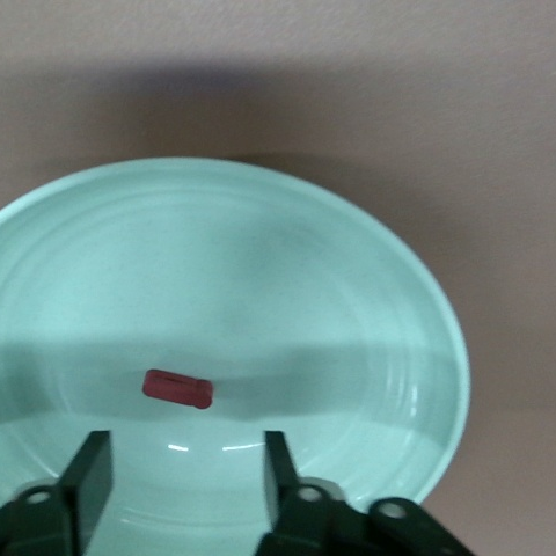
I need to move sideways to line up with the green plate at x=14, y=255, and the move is 56 mm to the left.
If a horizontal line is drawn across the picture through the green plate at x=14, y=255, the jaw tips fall below it.
